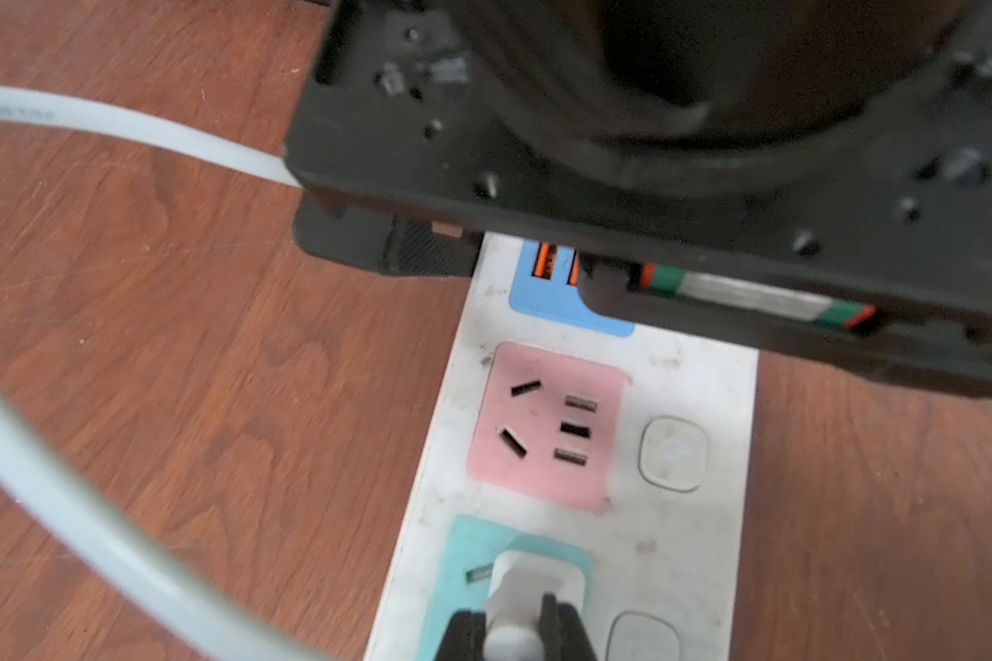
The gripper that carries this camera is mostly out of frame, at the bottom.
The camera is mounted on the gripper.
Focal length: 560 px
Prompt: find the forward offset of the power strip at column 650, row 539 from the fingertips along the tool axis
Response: ~3.3cm

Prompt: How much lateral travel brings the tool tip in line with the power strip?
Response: right: 2.9cm

